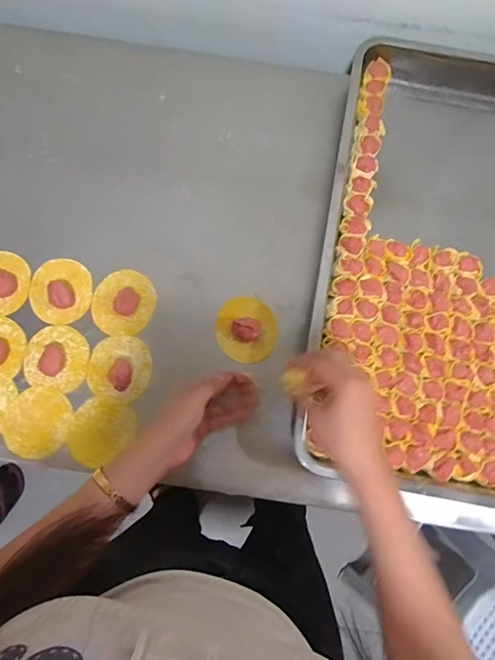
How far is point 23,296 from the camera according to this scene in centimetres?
56.4

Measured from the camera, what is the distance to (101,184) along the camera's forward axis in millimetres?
630

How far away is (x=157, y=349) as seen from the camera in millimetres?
550

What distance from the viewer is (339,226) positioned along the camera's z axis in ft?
1.850

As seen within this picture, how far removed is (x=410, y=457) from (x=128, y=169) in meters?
0.549

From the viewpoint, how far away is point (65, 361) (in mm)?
545

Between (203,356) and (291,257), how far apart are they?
179 millimetres

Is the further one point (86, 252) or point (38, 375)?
point (86, 252)

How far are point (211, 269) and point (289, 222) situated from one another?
128 mm

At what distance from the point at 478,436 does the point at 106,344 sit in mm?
471

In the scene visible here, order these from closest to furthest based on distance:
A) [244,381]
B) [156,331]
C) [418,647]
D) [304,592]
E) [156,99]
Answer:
[418,647]
[244,381]
[156,331]
[156,99]
[304,592]

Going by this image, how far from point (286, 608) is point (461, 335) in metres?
0.615

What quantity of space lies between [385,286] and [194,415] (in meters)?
0.290

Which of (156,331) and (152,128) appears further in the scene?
(152,128)

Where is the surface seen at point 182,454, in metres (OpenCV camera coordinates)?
(-0.068, 0.128, 0.444)

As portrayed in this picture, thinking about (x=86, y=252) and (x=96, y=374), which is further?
(x=86, y=252)

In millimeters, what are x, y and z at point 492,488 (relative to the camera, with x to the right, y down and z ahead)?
(287, 185, 504)

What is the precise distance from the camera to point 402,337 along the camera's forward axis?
535mm

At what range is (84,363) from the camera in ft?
1.793

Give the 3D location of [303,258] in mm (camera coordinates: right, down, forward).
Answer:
(76, -97, 588)

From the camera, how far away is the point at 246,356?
0.560 m

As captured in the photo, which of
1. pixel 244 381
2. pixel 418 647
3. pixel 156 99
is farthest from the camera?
pixel 156 99

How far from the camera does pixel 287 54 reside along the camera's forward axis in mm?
672
